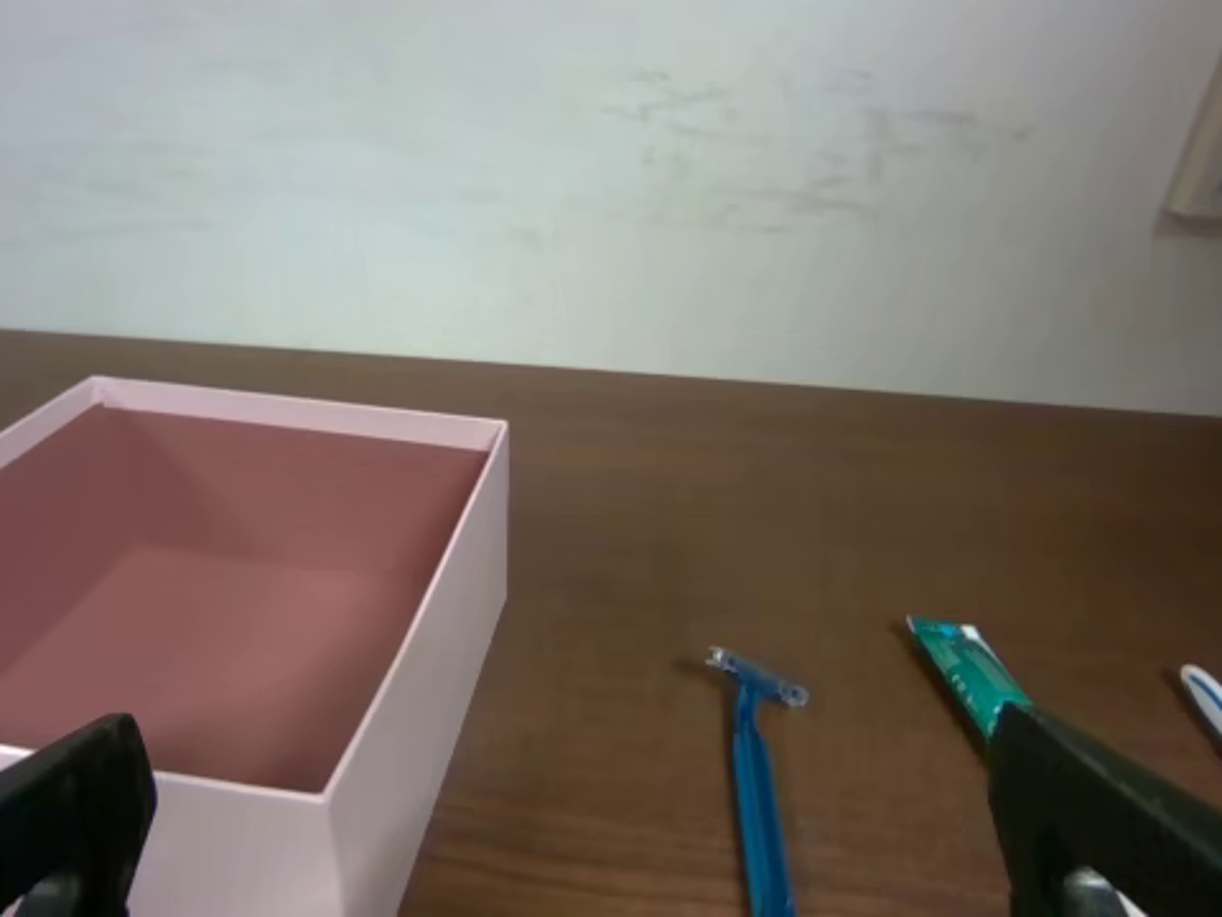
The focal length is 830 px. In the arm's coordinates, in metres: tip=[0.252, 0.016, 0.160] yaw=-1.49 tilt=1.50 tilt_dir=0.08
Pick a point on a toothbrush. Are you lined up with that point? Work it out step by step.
Toothbrush: pixel (1220, 709)
Where the gripper would land, going straight down: below the image
Gap right in the image ~ 0.273 m
Gap up in the image ~ 0.174 m
Image right, in the arm's axes = (cos(yaw), sin(yaw)) = (cos(-1.49), sin(-1.49)) = (0.081, -0.997)
Image up, in the arm's axes = (-sin(yaw), cos(yaw)) = (0.997, 0.081)
Move = gap right * image right + gap up * image up = 0.273 * (0.081, -0.997) + 0.174 * (0.997, 0.081) = (0.196, -0.258) m
Target = tip + move = (0.252, 0.016) + (0.196, -0.258) = (0.448, -0.242) m
Distance to move = sqrt(0.196**2 + (-0.258)**2) = 0.324 m
Lined up (within 0.02 m)? 0.324 >= 0.02, so no
